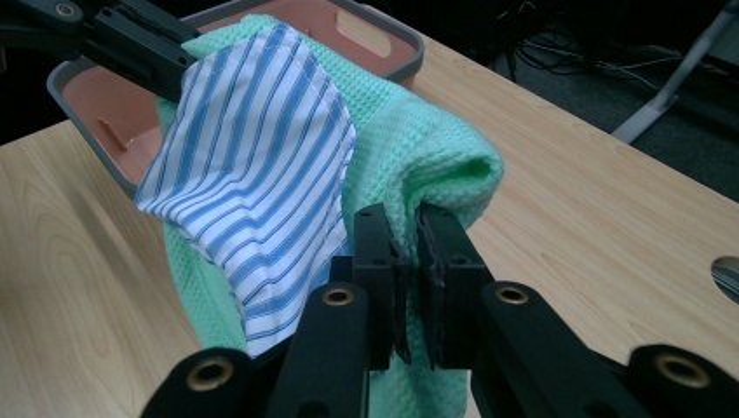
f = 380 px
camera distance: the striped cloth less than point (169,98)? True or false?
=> true
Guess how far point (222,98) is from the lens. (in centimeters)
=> 11.5 centimetres
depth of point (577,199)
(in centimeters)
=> 34.6 centimetres
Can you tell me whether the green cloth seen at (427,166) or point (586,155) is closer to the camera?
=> the green cloth seen at (427,166)
